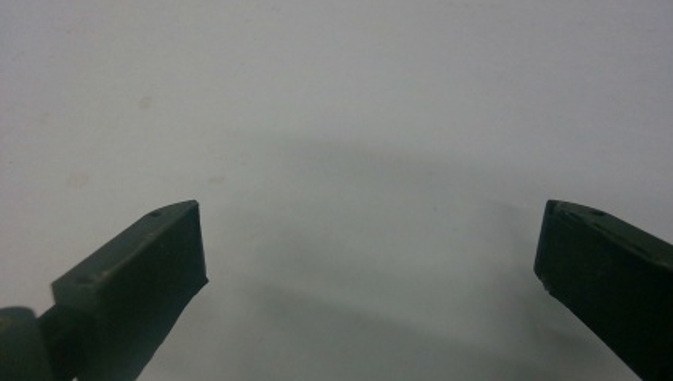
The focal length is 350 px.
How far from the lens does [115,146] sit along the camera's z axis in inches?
6.05

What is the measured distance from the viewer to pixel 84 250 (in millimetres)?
130

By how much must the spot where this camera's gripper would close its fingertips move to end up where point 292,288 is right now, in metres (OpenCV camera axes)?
(-0.023, 0.024, 0.004)

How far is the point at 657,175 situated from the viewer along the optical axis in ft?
0.41

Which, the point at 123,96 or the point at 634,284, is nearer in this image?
the point at 634,284

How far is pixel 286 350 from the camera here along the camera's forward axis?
0.11 m

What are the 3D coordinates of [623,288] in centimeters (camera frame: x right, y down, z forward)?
(5.8, 1.9, 6.8)

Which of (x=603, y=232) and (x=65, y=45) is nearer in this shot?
(x=603, y=232)

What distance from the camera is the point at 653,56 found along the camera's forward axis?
152 mm

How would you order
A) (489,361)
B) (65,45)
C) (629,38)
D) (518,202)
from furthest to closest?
(65,45) > (629,38) > (518,202) > (489,361)

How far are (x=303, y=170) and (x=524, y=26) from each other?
5.23 inches

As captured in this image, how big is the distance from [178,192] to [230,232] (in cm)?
3.0

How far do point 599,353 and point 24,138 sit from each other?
242mm

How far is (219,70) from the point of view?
0.565 feet

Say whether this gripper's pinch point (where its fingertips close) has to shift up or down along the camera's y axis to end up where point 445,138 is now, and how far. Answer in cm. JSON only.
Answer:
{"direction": "up", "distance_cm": 3.0}

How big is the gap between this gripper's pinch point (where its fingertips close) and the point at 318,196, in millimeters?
26

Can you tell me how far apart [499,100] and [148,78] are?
169 mm

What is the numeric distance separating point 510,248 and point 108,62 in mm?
213

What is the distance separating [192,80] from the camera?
0.17 meters

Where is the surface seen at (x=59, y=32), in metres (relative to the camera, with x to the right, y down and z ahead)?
(-0.163, -0.094, 0.203)

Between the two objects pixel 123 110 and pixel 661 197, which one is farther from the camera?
pixel 123 110

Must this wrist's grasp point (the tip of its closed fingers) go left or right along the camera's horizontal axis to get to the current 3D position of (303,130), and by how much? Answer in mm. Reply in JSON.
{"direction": "left", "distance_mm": 22}

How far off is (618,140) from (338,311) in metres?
0.13

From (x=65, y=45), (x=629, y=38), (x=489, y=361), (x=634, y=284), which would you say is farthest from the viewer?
(x=65, y=45)

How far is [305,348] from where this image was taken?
0.350 feet

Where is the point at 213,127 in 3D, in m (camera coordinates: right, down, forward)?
(-0.054, -0.028, 0.154)

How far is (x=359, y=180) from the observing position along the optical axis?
134 mm
